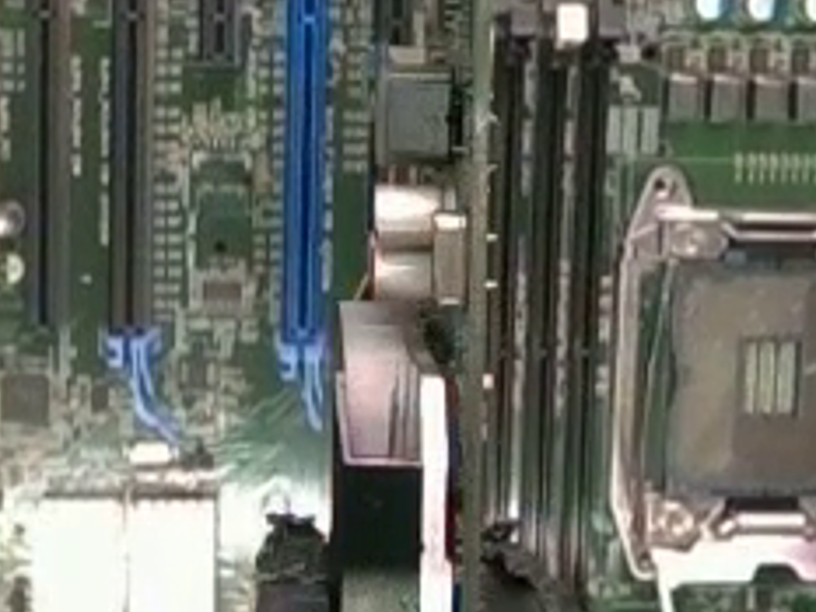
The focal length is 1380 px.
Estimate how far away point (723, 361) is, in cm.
33.7
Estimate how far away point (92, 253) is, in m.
0.331
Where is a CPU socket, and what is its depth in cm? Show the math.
Pixel: (772, 424)
Opposite edges: (770, 211), (770, 568)
Apparent span = 568 - 211 = 357 px
True span: about 8.7 cm
Distance = focal length * true span / apparent span = 1380 * 8.7 / 357 = 33.6 cm
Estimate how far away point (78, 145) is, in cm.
32.8
